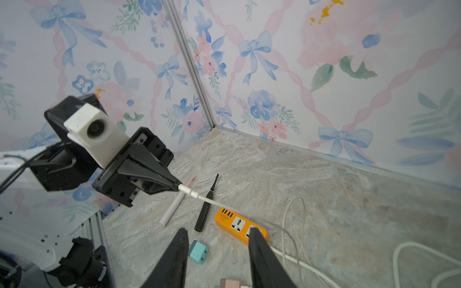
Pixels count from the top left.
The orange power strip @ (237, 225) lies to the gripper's right.
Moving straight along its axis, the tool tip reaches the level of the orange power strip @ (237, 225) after 9.9 inches.
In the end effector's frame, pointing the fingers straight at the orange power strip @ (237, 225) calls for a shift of 1.8 inches right and 12.2 inches down.
